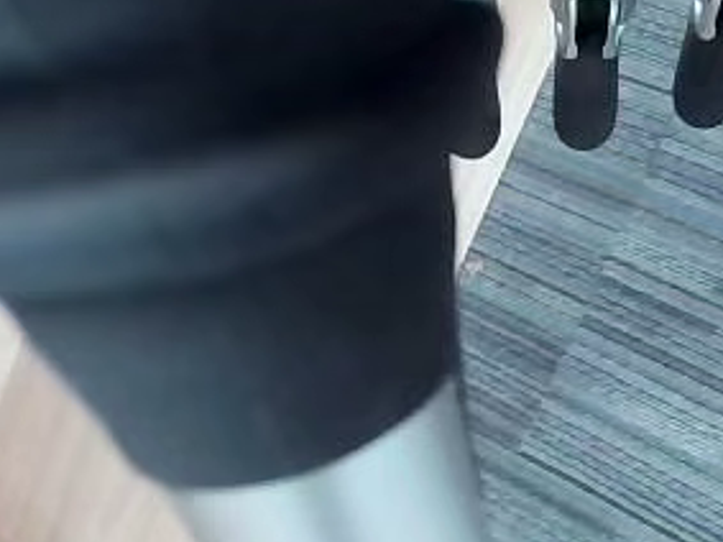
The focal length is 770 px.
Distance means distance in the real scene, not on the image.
distance between the point at [711, 44] and the point at [588, 157]	486 mm
farther from camera (the point at [568, 320] vs the point at [197, 510])	The point at [568, 320]
distance from camera to the point at [358, 126]	60 mm
sensor-to-point at [588, 157] distance	618 mm
